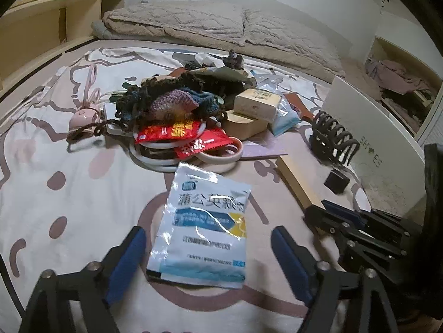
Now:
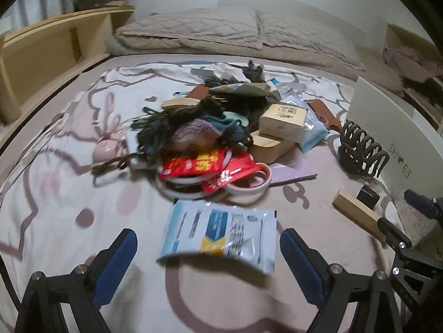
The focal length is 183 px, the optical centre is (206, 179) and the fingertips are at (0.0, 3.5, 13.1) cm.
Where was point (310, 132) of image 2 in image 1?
[282, 118]
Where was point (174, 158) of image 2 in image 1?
[150, 125]
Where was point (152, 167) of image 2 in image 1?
[128, 133]
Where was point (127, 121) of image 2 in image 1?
[106, 94]
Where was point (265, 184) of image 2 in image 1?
[236, 155]
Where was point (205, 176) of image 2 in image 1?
[179, 142]
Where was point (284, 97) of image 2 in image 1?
[260, 85]
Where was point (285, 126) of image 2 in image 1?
[259, 106]
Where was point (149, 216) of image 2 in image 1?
[120, 179]
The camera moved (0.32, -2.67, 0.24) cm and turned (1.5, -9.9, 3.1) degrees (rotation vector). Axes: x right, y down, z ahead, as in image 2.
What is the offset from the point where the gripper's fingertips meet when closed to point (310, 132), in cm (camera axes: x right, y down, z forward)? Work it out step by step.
In image 1: (282, 118)
Lens distortion: too large to triangulate
Estimated depth ≈ 22.9 cm
Right of the camera ≈ 15.1 cm
Down from the camera ≈ -6.8 cm
Offset = (right, down, depth) - fingertips = (15.1, -6.8, 22.9) - (0.0, 3.5, 13.1) = (15.1, -10.3, 9.8) cm
Between the fingers? no
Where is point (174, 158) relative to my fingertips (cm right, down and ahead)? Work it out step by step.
In image 1: (150, 125)
Lens distortion: too large to triangulate
Estimated depth ≈ 18.6 cm
Right of the camera ≈ -3.4 cm
Down from the camera ≈ -2.2 cm
Offset = (right, down, depth) - fingertips = (-3.4, -2.2, 18.6) - (0.0, 3.5, 13.1) = (-3.4, -5.7, 5.5) cm
Between the fingers? no
